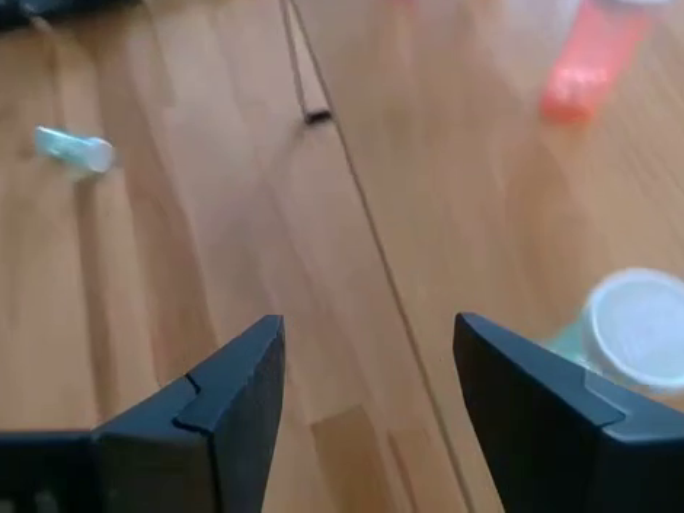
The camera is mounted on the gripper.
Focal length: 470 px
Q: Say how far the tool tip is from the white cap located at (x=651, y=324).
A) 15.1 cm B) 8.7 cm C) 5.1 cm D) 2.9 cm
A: B)
